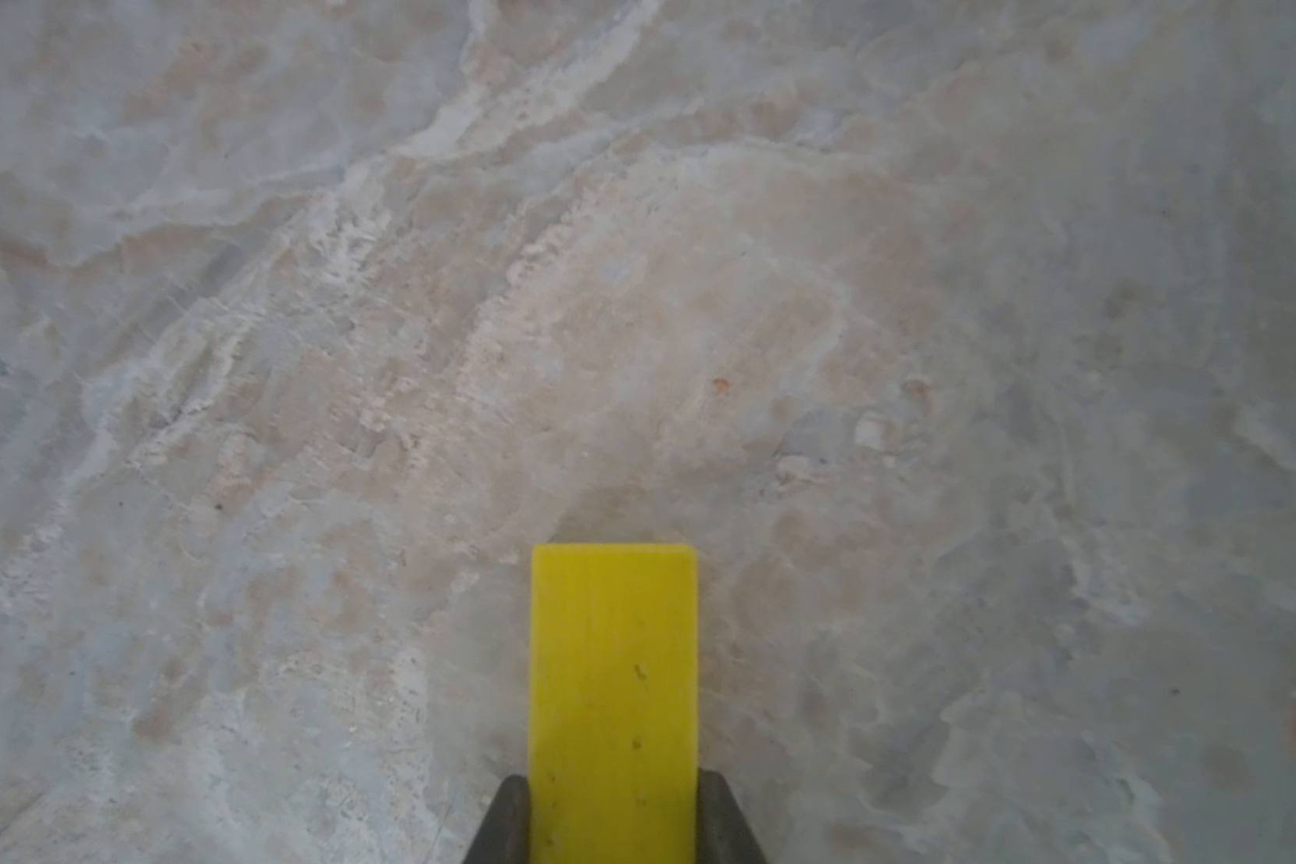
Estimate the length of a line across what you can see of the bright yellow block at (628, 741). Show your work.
Physical size ≈ 2.7 cm
Edge pixels: (529, 741), (696, 742)
Size in pixels = √((696 − 529)² + (742 − 741)²) = 167 px
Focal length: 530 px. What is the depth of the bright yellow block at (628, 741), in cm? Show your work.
Distance from the camera = focal length × physical size ÷ size in pixels = 530 × 2.7 ÷ 167 = 8.6 cm
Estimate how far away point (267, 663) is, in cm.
10.9
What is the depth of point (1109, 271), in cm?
10.8
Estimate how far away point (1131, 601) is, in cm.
10.3
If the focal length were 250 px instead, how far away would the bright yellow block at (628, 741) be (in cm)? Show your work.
Distance from the camera = focal length × physical size ÷ size in pixels = 250 × 2.7 ÷ 167 = 4.0 cm
